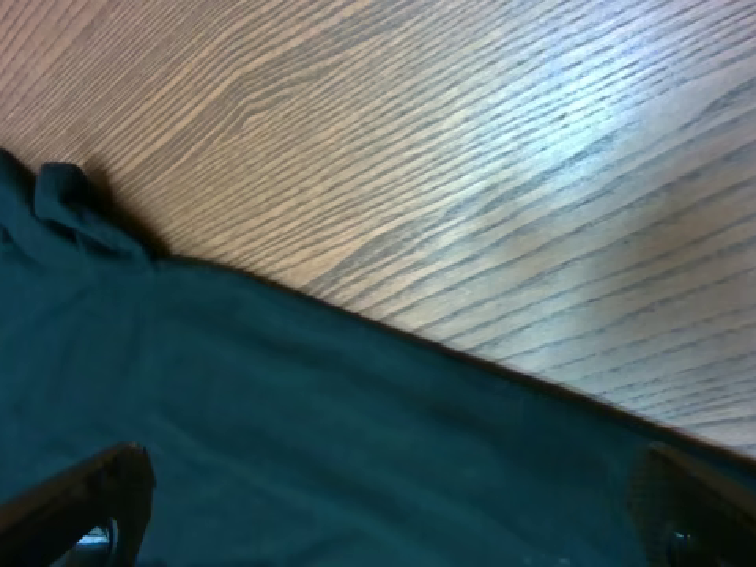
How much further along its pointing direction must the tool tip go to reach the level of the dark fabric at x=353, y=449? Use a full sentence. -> The gripper's remaining advance to be level with the dark fabric is 14.4cm.
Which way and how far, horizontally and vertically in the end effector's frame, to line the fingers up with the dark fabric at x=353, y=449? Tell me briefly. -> It's 2.0cm left and 12.8cm down.
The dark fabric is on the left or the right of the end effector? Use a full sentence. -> To reach the dark fabric, the hand has to go left.
